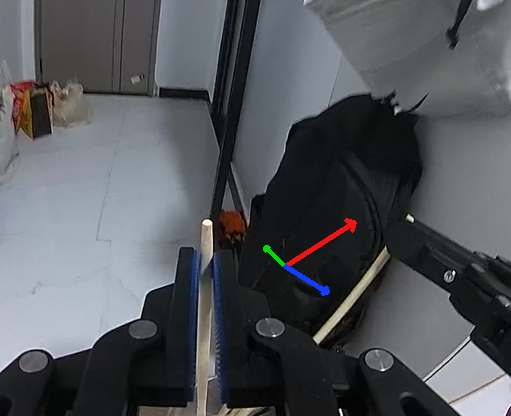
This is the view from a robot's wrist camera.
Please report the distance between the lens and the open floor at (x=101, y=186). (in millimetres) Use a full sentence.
In this image, the depth of the open floor at (x=101, y=186) is roughly 1381 mm.
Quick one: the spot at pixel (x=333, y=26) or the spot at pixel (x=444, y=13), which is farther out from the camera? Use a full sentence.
Given the spot at pixel (x=444, y=13) and the spot at pixel (x=333, y=26), the farther one from the lens is the spot at pixel (x=333, y=26).
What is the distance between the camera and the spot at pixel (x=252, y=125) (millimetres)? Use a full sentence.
Measured from the camera, the spot at pixel (x=252, y=125) is 1300 mm away.
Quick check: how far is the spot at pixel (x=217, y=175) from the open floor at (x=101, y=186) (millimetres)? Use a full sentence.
distance from the spot at pixel (x=217, y=175) to the open floor at (x=101, y=186) is roughly 633 mm
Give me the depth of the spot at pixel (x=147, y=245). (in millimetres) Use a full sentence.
From the viewpoint of this photo, the spot at pixel (x=147, y=245) is 1182 mm away.
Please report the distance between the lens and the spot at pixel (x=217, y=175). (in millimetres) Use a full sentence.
The camera sees the spot at pixel (x=217, y=175) at a depth of 1042 mm.
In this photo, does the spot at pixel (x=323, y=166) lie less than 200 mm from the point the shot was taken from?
nope
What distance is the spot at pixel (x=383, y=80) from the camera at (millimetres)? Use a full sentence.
Measured from the camera, the spot at pixel (x=383, y=80) is 311 mm away.
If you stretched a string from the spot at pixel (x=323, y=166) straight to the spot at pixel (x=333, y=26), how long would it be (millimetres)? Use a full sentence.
The real-world distance between the spot at pixel (x=323, y=166) and the spot at pixel (x=333, y=26) is approximately 200 mm.
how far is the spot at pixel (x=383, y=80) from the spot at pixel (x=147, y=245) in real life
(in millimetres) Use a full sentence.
Between the spot at pixel (x=147, y=245) and the spot at pixel (x=383, y=80), the distance is 1038 mm.
